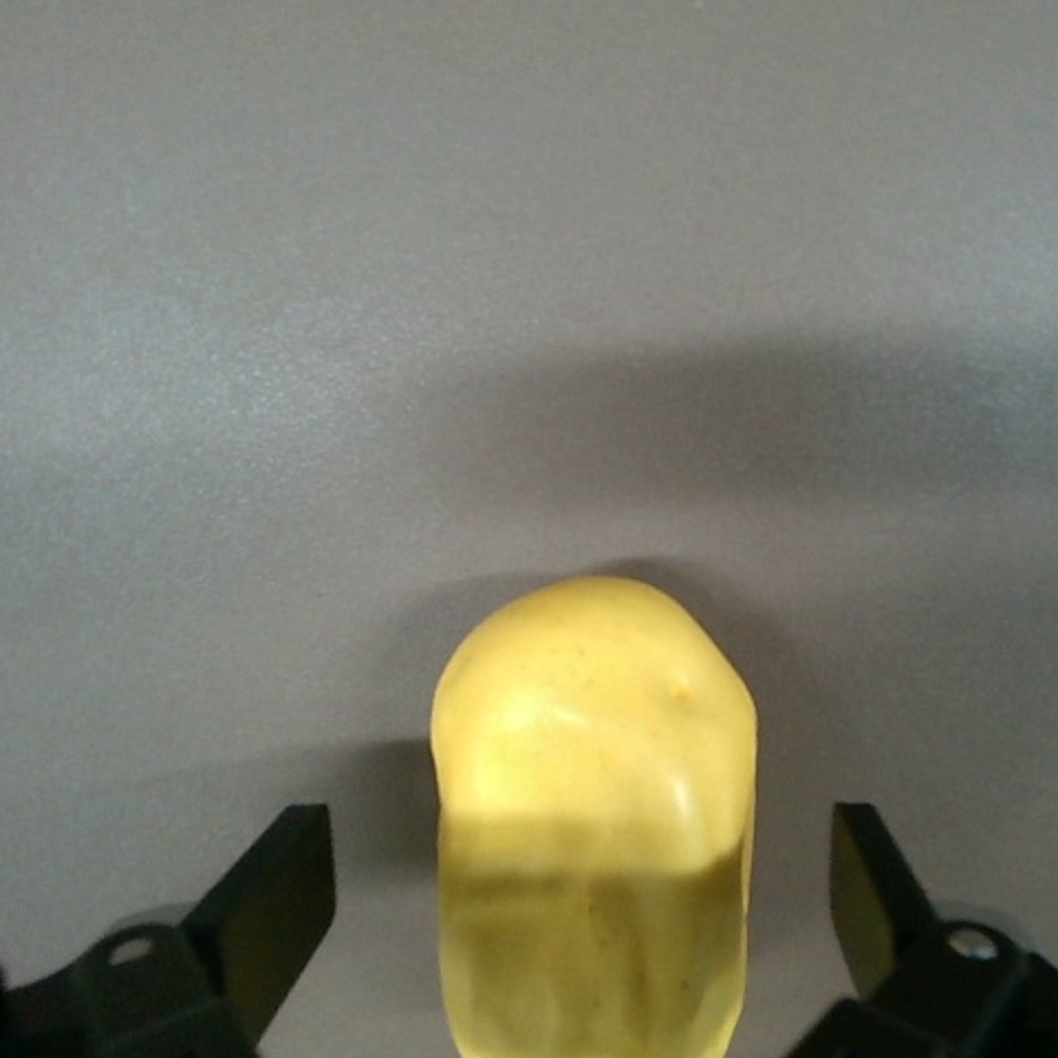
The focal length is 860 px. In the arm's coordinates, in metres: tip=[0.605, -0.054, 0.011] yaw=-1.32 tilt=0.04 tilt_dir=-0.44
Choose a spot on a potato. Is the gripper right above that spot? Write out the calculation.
Potato: at (591, 829)
Where the gripper would land: (583, 861)
Gap right in the image ≈ 0.004 m
Gap up in the image ≈ 0.019 m
Image right, in the arm's axes = (cos(yaw), sin(yaw)) = (cos(-1.32), sin(-1.32)) = (0.248, -0.969)
Image up, in the arm's axes = (-sin(yaw), cos(yaw)) = (0.969, 0.248)
Move = gap right × image right + gap up × image up = 0.004 × (0.248, -0.969) + 0.019 × (0.969, 0.248) = (0.019, 0.001) m
New position = tip + move = (0.605, -0.054) + (0.019, 0.001) = (0.624, -0.053) m
Distance to move = √(0.019² + 0.001²) = 0.019 m
Lined up (within 0.02 m)? 0.019 < 0.02, so yes
